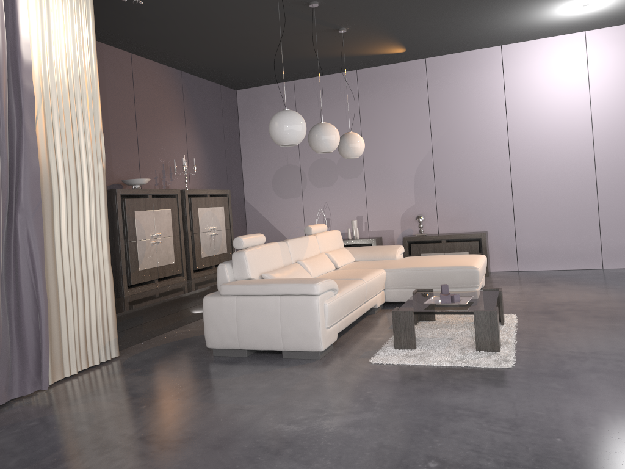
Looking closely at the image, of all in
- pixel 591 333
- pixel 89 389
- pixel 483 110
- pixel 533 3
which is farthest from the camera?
pixel 483 110

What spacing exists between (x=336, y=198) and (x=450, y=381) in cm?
513

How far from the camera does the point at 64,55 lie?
3.86 meters

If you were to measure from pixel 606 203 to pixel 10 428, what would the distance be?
263 inches

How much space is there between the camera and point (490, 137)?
7.24 m

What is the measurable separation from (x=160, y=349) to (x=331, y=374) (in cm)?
166

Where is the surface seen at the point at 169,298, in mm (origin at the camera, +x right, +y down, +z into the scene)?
(-1336, 845, 5047)

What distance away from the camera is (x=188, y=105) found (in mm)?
7349

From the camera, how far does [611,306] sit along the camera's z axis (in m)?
4.68

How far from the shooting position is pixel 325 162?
8103 mm

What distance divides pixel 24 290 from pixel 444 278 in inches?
139

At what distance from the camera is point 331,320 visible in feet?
12.6

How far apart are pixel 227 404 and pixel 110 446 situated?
65 cm

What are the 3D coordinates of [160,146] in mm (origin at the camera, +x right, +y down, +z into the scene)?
(-1883, -763, 6711)

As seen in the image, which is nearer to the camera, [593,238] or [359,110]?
[593,238]

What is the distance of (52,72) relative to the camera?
148 inches

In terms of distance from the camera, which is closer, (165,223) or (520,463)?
(520,463)

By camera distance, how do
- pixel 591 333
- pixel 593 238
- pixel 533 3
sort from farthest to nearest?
pixel 593 238, pixel 533 3, pixel 591 333

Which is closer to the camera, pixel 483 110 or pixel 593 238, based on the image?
pixel 593 238

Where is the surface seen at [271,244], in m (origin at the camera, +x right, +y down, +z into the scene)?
(-0.35, 0.31, 4.62)

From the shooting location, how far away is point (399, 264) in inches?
214

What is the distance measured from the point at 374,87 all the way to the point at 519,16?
2.29 meters

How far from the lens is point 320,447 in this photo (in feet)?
7.71
